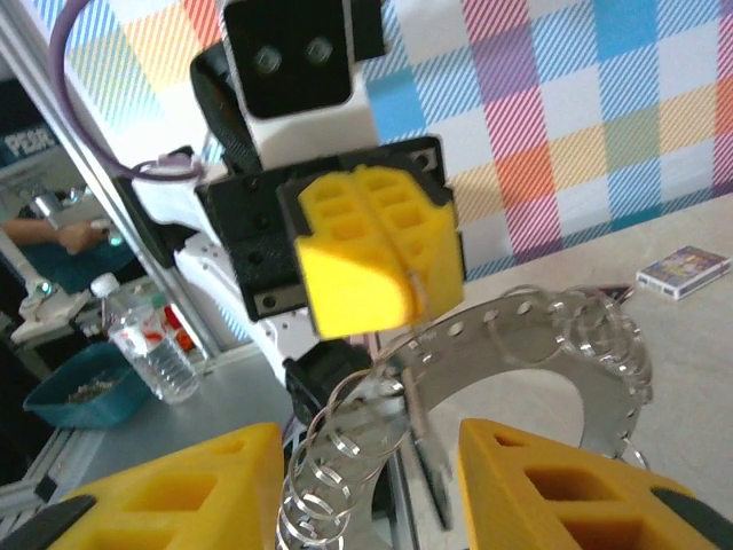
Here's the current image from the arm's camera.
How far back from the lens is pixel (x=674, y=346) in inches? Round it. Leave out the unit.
20
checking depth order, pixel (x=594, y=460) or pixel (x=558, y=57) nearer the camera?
pixel (x=594, y=460)
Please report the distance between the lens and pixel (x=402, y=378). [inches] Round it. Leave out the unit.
5
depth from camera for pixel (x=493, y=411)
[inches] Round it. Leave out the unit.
20
